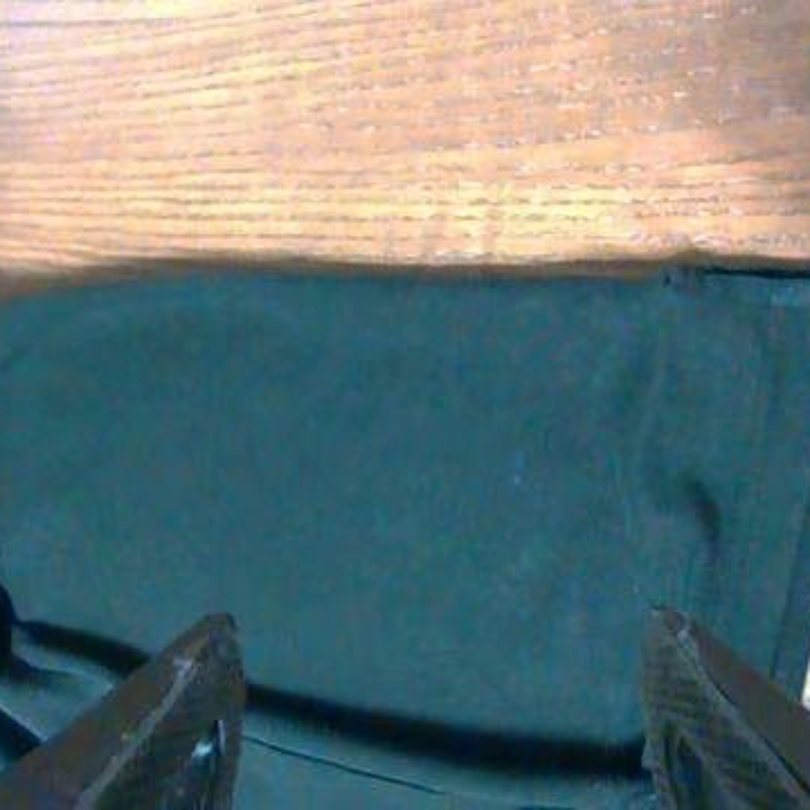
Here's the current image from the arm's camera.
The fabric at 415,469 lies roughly 16.8 centimeters from the fingertips.
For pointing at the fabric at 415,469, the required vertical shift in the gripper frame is down.
